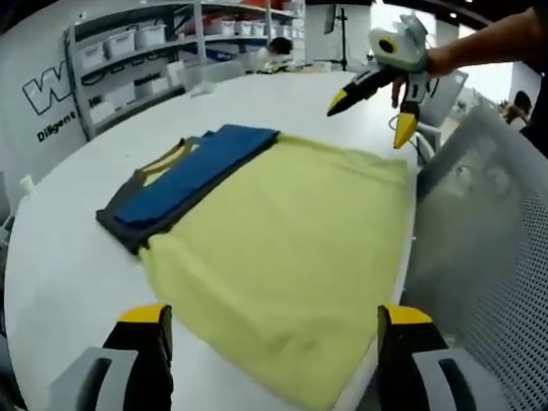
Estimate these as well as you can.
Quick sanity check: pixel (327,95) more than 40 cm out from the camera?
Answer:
yes
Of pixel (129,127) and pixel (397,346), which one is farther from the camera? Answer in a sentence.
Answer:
Between pixel (397,346) and pixel (129,127), the greater distance from the camera belongs to pixel (129,127).
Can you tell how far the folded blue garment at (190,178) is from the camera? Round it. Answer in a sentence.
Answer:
Seen from the camera, the folded blue garment at (190,178) lies at a depth of 31 cm.
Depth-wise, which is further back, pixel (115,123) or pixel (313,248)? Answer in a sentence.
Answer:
Out of pixel (115,123) and pixel (313,248), the one further from the camera is pixel (115,123).
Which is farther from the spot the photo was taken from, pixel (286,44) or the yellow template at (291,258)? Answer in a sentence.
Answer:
From the camera's viewpoint, the farther of pixel (286,44) and the yellow template at (291,258) is pixel (286,44).
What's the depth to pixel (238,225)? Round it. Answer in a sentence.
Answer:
Relative to the camera, pixel (238,225) sits at a depth of 24 cm.
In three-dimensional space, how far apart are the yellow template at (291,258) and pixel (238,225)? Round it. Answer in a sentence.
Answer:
The distance of the yellow template at (291,258) from pixel (238,225) is about 7 cm.
